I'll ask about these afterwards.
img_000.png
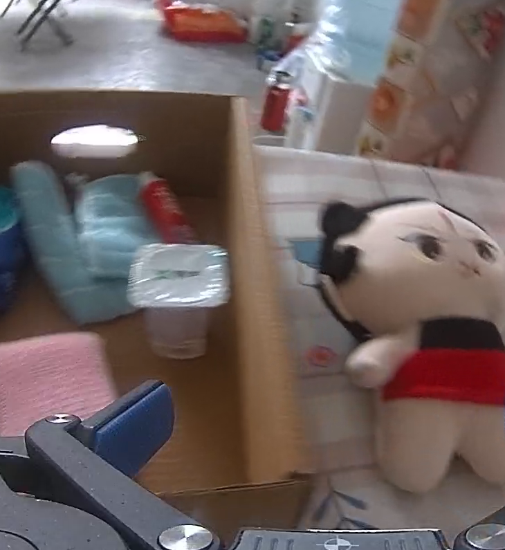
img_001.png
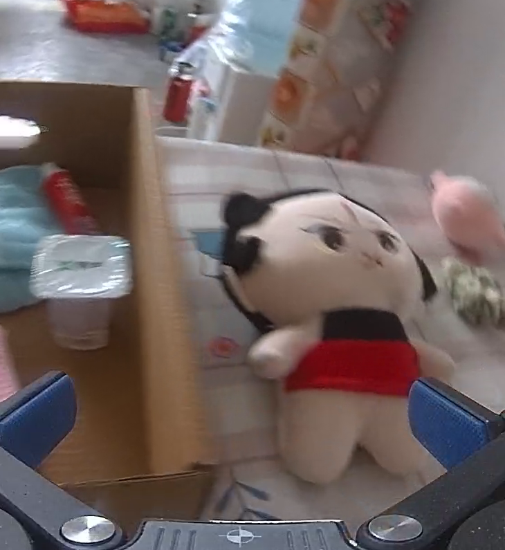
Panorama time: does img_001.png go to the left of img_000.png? no
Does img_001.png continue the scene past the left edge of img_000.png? no
